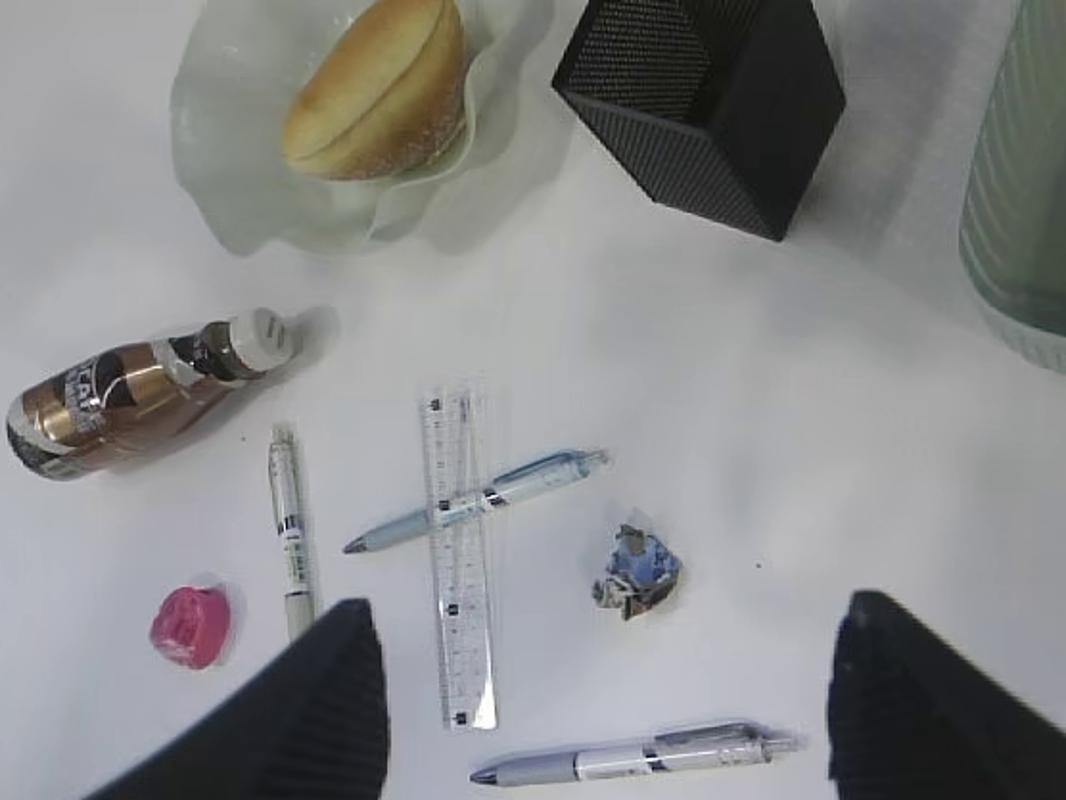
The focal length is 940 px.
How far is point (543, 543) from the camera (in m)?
0.446
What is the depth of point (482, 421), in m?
0.475
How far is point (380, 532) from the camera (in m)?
0.477
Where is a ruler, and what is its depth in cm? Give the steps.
Location: (449, 407)
Endpoints: (449, 386), (466, 727)
Size in the image = sqrt((466 - 449)**2 + (727 - 386)**2) = 341 px
Actual size ~ 16.8 cm
Depth = focal length * actual size / size in the image = 940 * 16.8 / 341 = 46.3 cm
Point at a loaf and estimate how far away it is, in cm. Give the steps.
Location: (378, 114)
Endpoints: (303, 90), (463, 90)
Size in the image = 463 - 303 = 160 px
Actual size ~ 8.0 cm
Depth = focal length * actual size / size in the image = 940 * 8.0 / 160 = 47.0 cm
